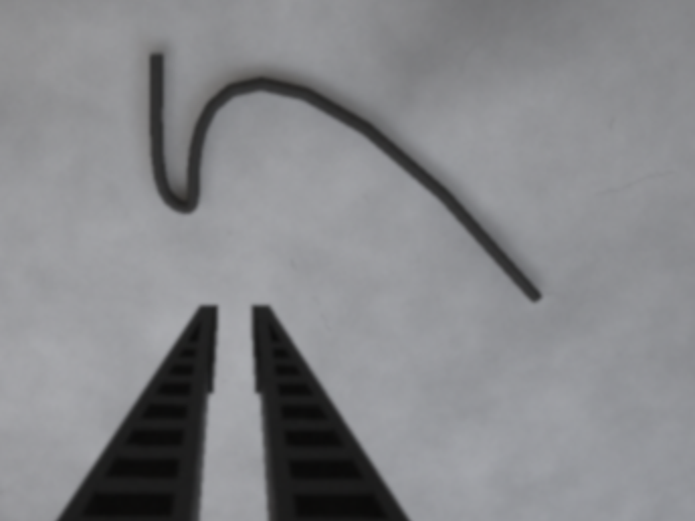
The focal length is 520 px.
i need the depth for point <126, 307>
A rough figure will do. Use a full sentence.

The camera sees point <126, 307> at a depth of 225 mm.

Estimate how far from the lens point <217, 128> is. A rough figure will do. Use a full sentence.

In camera coordinates, point <217, 128> has a depth of 210 mm.

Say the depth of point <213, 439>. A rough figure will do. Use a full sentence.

In this image, the depth of point <213, 439> is roughly 257 mm.

